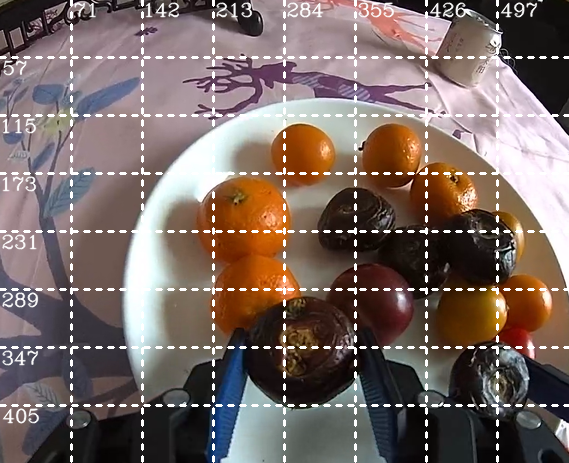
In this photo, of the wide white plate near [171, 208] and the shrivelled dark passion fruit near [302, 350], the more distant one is the wide white plate.
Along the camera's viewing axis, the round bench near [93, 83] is 24.8cm out.
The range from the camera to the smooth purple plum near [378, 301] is 13.1cm.
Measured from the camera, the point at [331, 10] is 40.5cm away.
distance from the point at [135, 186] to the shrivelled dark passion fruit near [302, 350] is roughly 14.7cm
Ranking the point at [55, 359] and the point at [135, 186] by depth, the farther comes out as the point at [135, 186].
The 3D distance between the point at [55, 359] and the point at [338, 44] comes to 38.7cm.
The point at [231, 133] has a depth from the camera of 18.5cm.
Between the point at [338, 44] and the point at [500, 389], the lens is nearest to the point at [500, 389].
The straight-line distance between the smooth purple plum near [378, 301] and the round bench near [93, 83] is 29.1cm.
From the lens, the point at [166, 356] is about 12.4cm away.
